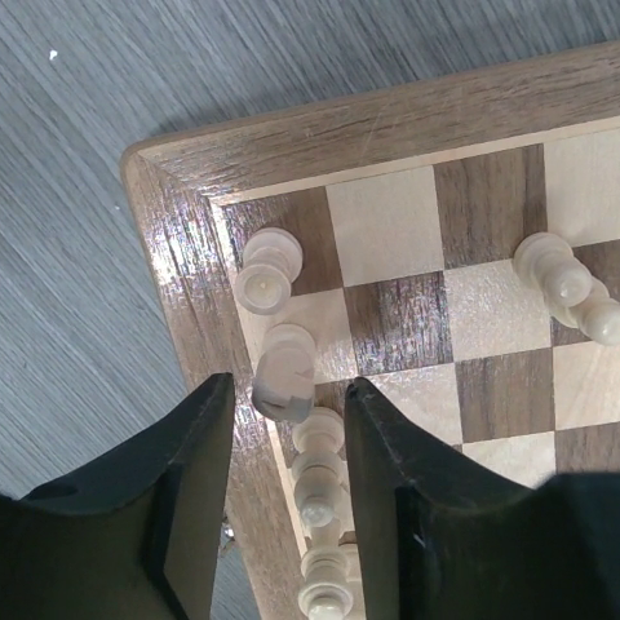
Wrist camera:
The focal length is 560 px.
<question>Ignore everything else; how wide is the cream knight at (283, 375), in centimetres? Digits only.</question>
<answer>1.6</answer>
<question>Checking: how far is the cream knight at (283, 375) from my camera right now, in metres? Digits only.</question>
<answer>0.149</answer>
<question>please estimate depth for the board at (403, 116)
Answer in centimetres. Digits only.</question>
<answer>14.9</answer>
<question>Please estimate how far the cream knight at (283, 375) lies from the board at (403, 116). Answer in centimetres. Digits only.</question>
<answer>7.6</answer>
